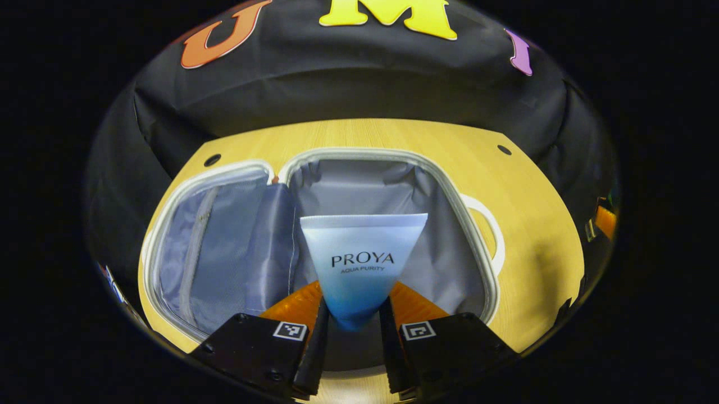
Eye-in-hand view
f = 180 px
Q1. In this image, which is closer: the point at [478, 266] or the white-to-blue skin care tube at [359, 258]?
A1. The white-to-blue skin care tube at [359, 258] is nearer the lens.

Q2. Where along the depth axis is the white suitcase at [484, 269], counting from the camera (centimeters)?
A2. I'd estimate 13.1 centimeters.

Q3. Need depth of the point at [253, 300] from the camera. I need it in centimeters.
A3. Maybe 10.5 centimeters.

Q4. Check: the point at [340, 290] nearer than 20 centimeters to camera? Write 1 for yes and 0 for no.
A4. 1

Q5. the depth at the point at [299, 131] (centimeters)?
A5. Approximately 41.2 centimeters.

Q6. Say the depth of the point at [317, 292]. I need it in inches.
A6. Somewhere near 4.5 inches.

